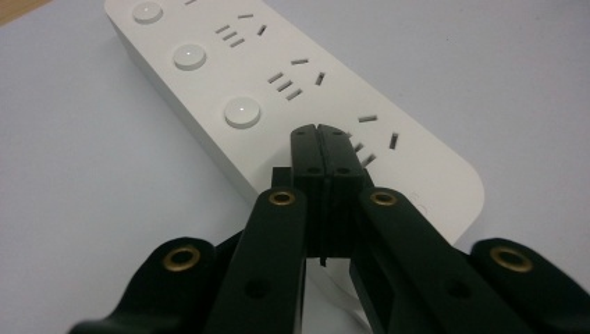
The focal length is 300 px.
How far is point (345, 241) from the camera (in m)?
0.084
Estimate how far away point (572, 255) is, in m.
0.126
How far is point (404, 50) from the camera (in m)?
0.183
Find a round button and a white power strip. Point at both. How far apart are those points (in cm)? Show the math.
Round button: pixel (242, 107), depth ~ 12.5 cm
White power strip: pixel (251, 82), depth ~ 13.3 cm
Gap across the image ~ 1.3 cm
Depth gap = 13.3 - 12.5 = 0.8 cm
Straight-line distance = sqrt(gap across the image**2 + depth gap**2) = sqrt(1.3**2 + 0.8**2) = 1.5 cm
